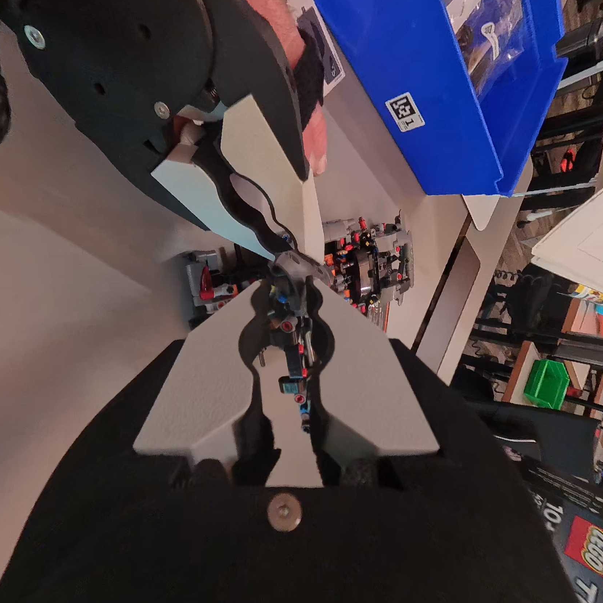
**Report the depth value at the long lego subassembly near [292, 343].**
about 0.166 metres

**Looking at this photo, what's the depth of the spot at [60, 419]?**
about 0.196 metres

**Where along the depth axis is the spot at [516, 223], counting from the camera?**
about 2.909 metres

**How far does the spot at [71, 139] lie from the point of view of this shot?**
about 0.182 metres

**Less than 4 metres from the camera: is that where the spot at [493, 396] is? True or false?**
true

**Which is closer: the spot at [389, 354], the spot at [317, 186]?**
the spot at [389, 354]

